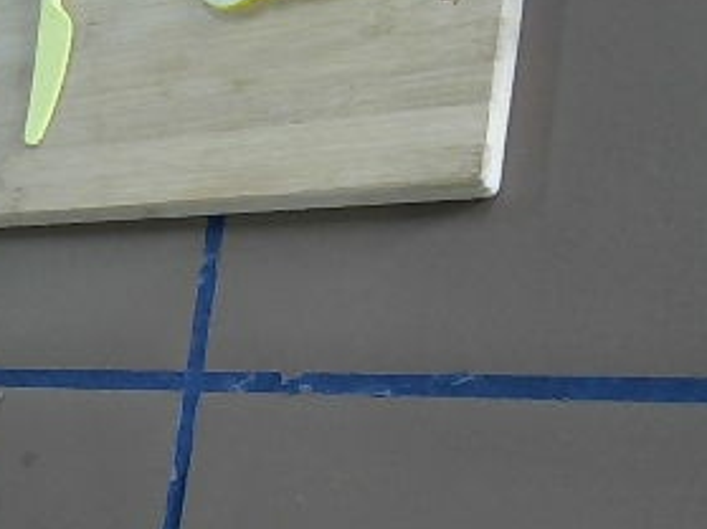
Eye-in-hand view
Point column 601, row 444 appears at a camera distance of 45.2 centimetres.
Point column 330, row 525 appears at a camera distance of 48.9 centimetres.
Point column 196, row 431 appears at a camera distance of 53.5 centimetres.
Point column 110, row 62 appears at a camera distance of 61.6 centimetres.
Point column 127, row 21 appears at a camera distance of 62.0 centimetres.
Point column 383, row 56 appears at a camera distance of 53.8 centimetres.
